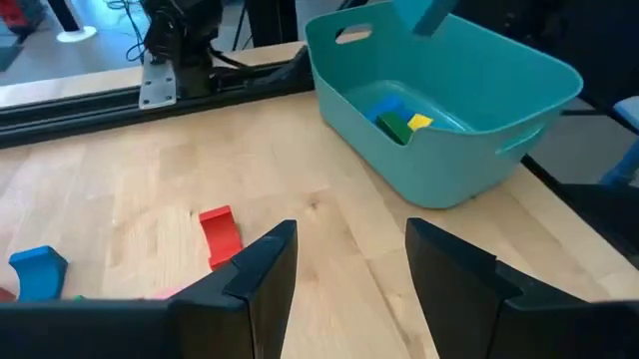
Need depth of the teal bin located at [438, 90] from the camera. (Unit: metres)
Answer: Around 0.458 metres.
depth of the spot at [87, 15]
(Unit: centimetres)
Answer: Around 311.9 centimetres.
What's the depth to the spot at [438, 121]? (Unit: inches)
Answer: Around 17.6 inches.
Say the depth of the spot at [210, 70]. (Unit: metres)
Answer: Around 0.464 metres.
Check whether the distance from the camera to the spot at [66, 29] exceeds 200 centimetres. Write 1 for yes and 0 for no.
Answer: 1
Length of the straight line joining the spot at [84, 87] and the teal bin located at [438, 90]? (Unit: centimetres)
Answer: Around 55.7 centimetres.
